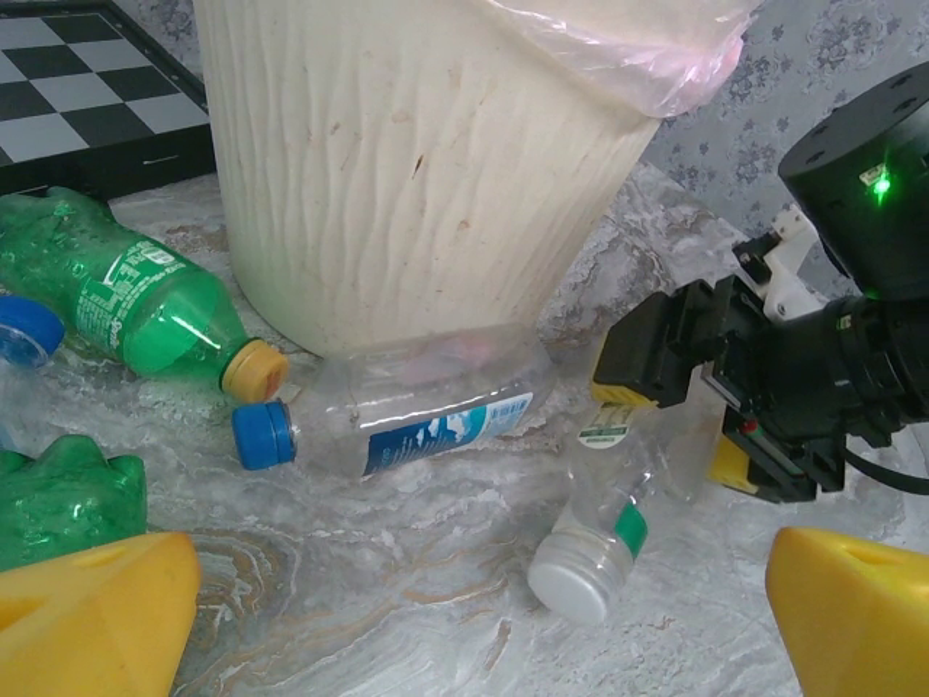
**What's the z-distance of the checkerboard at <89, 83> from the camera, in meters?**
Around 0.378 meters

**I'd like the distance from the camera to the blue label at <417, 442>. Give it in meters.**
Around 0.275 meters

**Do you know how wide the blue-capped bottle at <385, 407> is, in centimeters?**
Around 5.9 centimeters

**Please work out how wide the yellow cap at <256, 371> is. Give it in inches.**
Around 1.0 inches

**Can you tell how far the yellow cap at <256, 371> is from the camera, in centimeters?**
Around 27.3 centimeters

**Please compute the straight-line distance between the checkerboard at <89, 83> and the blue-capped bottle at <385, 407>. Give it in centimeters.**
Around 31.9 centimeters

